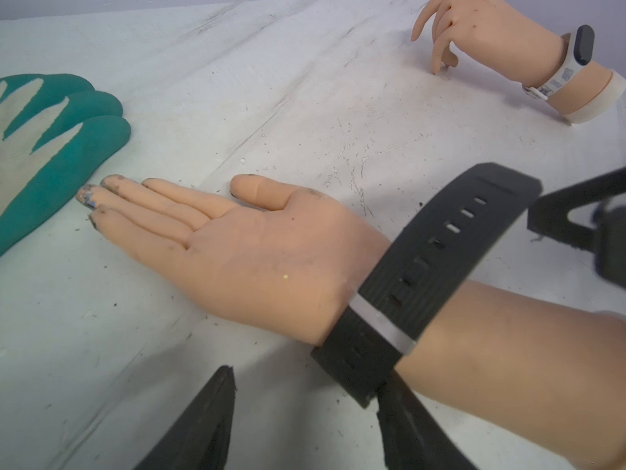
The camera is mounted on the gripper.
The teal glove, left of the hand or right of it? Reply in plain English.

Relative to the gripper, the teal glove is on the left.

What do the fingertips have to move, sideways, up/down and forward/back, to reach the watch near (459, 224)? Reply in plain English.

In the tool frame, the watch near (459, 224) is offset from the fingertips by 4.6 cm right, 5.3 cm up and 1.1 cm forward.

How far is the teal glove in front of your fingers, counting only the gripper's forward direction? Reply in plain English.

The approach-axis offset between the TCP and the teal glove is 10.0 cm.

